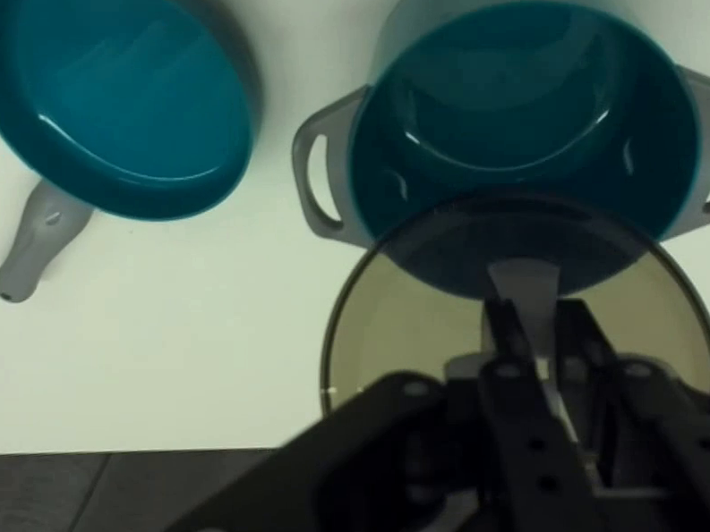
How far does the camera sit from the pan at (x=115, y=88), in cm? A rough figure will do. 30
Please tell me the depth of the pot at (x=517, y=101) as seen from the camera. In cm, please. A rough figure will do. 28
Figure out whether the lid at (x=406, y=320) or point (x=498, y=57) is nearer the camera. lid at (x=406, y=320)
